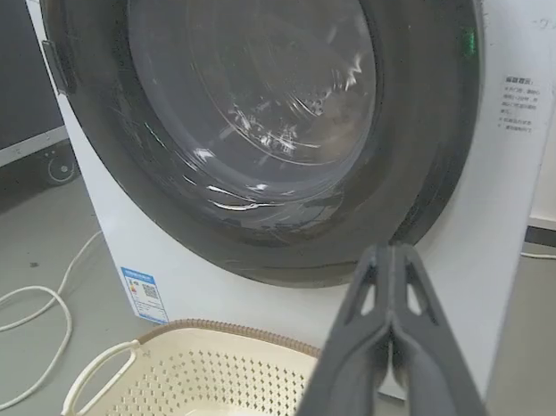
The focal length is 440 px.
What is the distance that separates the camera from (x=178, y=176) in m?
0.57

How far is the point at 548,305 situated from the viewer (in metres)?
0.75

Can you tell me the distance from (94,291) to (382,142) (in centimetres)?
77.5

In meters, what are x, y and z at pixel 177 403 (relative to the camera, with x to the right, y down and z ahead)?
(-0.143, 0.282, 0.655)

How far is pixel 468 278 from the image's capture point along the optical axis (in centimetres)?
44.2

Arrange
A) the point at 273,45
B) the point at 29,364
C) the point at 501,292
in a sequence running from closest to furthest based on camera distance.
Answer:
the point at 501,292 → the point at 273,45 → the point at 29,364

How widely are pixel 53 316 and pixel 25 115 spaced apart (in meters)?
0.61

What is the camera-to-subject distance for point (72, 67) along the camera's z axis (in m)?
0.55

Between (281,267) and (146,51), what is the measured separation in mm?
293

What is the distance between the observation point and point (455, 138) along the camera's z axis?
1.081 ft

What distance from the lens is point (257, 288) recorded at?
626mm

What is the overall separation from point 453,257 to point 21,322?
0.82 m

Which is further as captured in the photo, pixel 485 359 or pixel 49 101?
pixel 49 101

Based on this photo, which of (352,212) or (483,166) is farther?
(352,212)

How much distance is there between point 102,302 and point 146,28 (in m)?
0.58

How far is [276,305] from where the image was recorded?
62.7 cm

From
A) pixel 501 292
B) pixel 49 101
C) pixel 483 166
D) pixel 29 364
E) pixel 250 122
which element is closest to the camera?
pixel 483 166

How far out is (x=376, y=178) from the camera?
1.318ft

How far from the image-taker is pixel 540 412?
1.857ft

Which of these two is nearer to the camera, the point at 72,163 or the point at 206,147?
the point at 206,147

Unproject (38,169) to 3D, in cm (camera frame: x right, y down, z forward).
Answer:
(-67.5, -10.7, 143.1)

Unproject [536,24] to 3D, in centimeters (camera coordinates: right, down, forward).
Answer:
(19.7, -14.4, 30.8)

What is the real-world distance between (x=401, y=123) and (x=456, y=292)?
0.708 ft
